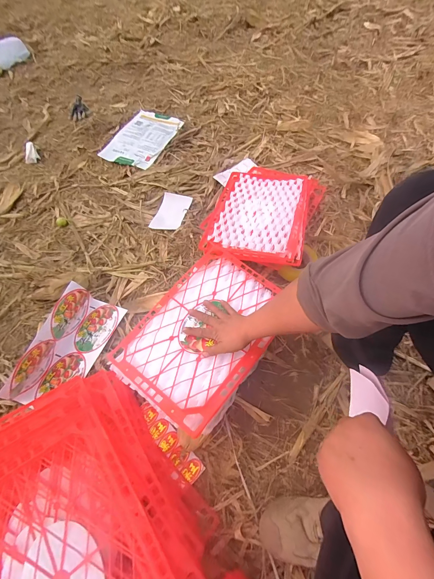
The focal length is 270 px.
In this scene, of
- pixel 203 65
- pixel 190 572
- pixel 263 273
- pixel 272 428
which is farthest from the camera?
pixel 203 65

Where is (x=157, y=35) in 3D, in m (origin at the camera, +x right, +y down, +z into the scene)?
(-0.369, -1.578, 1.684)

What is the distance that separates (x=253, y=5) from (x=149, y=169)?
152.8 centimetres

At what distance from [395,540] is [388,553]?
0.035 feet

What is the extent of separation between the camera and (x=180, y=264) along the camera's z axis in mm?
902

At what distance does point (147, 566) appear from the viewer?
42.9 centimetres

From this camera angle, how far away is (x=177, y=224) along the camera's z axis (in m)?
1.001

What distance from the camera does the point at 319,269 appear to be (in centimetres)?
38.5

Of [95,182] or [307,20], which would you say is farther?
[307,20]

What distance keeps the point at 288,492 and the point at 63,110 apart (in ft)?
5.930

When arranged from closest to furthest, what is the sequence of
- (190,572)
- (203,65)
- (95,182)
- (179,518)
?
(190,572), (179,518), (95,182), (203,65)

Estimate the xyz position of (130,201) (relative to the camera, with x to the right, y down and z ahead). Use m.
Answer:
(-0.352, -0.360, 1.106)

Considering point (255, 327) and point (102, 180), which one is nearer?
point (255, 327)

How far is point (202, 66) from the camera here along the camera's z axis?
60.18 inches

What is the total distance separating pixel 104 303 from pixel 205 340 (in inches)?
15.84

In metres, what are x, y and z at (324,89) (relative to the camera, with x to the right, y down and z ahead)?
(0.543, -1.010, 1.364)

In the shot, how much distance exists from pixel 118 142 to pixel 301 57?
1.141 metres

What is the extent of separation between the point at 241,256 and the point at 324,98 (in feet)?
3.538

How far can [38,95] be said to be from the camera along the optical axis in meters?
1.443

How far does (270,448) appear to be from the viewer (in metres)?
0.648

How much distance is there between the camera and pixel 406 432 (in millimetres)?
664

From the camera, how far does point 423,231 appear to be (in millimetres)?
243

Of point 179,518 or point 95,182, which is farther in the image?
point 95,182
